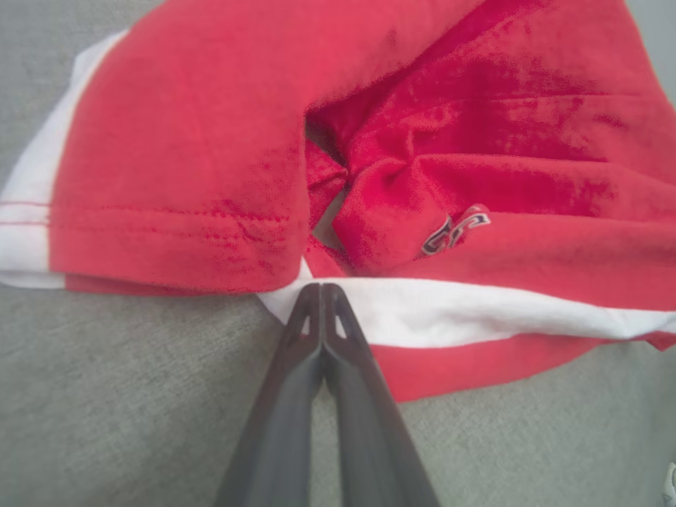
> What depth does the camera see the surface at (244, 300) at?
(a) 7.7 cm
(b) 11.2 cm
(b) 11.2 cm
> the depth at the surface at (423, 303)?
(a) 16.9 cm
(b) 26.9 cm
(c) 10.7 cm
(c) 10.7 cm
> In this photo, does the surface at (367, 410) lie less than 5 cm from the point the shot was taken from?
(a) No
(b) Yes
(a) No
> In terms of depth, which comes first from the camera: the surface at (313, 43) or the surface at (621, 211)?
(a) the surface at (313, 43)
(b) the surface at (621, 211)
(a) the surface at (313, 43)
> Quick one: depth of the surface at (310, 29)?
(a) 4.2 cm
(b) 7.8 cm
(b) 7.8 cm
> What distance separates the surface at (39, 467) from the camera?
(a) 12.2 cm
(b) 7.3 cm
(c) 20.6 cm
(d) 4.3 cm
(b) 7.3 cm
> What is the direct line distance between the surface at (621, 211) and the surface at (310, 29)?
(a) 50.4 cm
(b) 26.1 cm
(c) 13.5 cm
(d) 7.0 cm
(c) 13.5 cm
